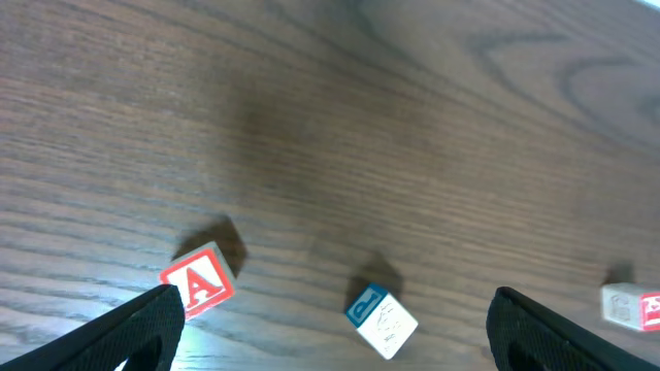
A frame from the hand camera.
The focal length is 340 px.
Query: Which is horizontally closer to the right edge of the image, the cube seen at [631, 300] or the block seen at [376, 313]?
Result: The cube.
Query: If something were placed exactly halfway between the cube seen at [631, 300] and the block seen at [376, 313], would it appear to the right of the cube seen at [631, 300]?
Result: No.
